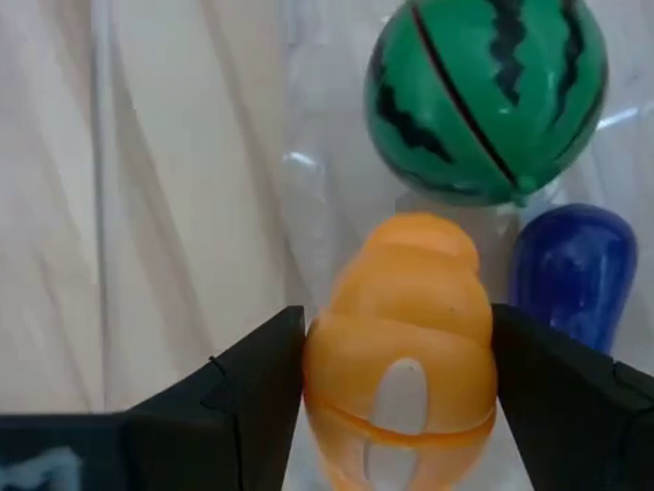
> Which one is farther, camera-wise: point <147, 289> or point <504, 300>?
point <147, 289>
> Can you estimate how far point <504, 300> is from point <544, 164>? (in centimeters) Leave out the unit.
6.8
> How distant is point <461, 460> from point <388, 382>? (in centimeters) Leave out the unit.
2.4
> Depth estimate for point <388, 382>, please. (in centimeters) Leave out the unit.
8.0
